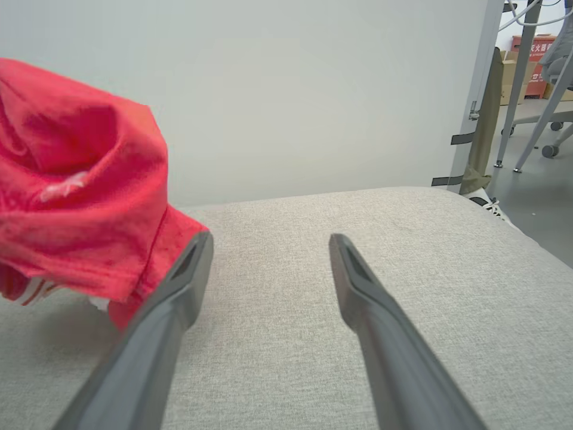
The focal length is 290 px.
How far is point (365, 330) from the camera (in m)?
0.074
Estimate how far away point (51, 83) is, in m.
0.170
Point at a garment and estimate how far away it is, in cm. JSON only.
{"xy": [39, 150], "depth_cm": 16.8}
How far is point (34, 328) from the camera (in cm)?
26.2
